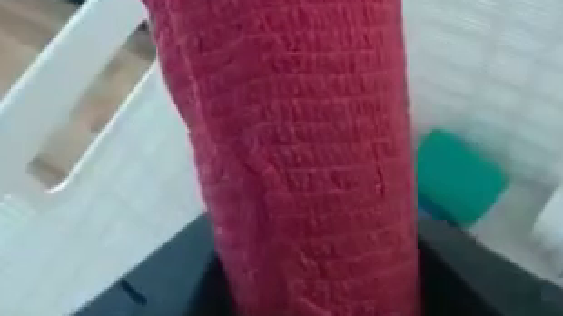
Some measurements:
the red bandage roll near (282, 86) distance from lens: 3 inches.
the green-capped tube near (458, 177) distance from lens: 13 inches.
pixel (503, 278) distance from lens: 3 inches.
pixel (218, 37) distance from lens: 3 inches.
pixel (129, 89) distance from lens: 19 inches.
